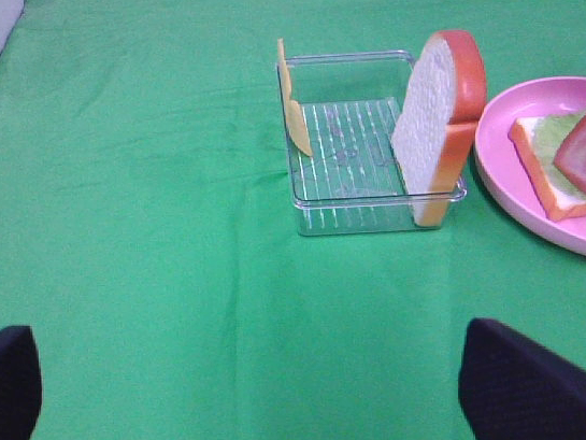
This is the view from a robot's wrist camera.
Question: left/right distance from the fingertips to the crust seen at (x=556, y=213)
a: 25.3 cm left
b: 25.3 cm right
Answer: b

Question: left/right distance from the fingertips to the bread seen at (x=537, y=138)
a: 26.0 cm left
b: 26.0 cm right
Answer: b

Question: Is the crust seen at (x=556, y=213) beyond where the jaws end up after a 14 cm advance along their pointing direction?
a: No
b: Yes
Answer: b

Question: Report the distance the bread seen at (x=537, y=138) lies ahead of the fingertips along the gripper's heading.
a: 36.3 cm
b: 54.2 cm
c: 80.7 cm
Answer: a

